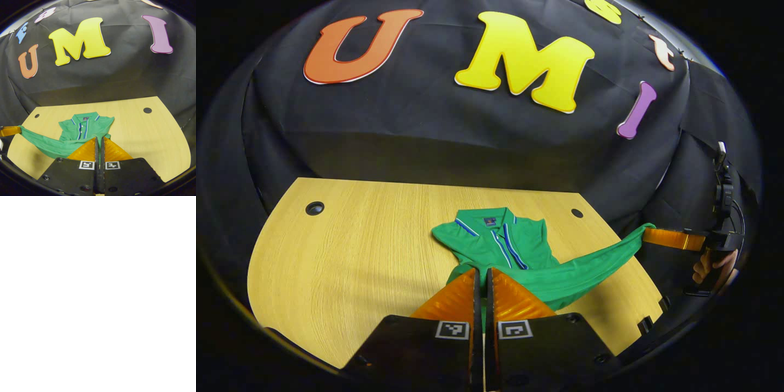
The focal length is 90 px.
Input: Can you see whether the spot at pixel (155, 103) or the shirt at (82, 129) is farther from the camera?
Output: The spot at pixel (155, 103).
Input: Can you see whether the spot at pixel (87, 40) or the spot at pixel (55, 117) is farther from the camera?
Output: The spot at pixel (55, 117).
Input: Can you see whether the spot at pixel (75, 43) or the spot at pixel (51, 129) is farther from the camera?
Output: The spot at pixel (51, 129).
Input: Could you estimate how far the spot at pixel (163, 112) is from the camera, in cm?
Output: 40.1 centimeters.
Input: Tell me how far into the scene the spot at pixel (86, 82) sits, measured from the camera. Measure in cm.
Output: 49.6 centimeters.
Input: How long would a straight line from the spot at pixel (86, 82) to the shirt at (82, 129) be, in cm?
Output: 29.6 centimeters.
